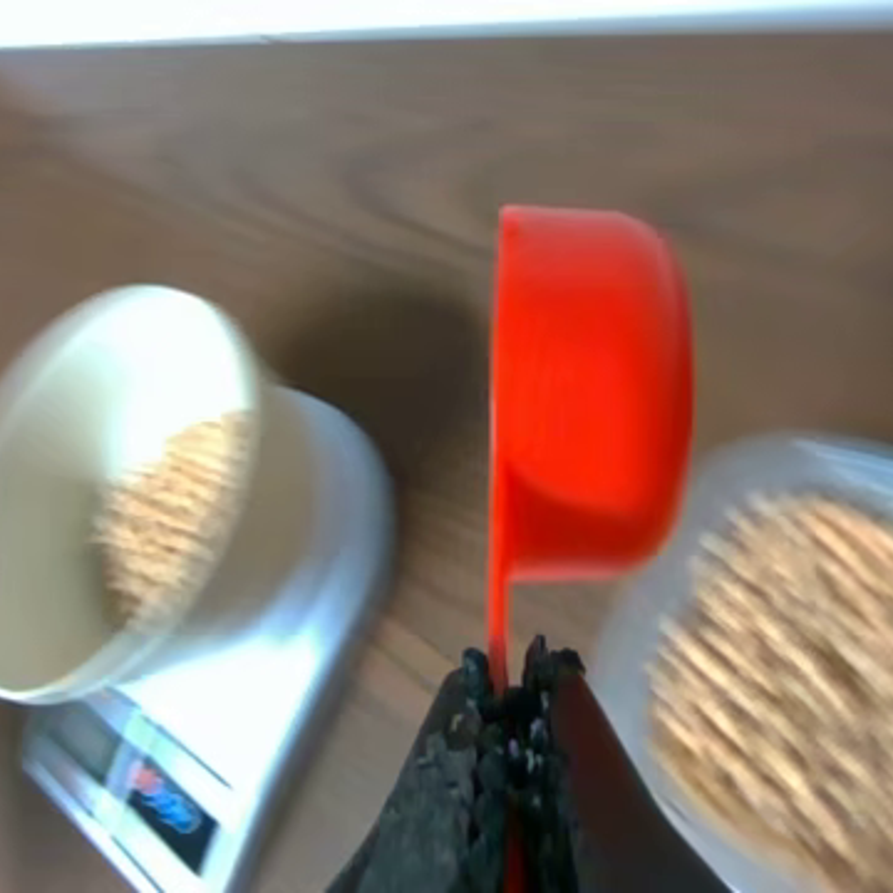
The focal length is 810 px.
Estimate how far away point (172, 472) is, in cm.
37.7
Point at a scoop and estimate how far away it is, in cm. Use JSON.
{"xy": [589, 447], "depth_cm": 10.6}
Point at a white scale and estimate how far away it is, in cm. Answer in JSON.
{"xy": [159, 757], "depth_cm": 34.9}
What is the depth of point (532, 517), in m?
0.106
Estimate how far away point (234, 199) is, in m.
0.521
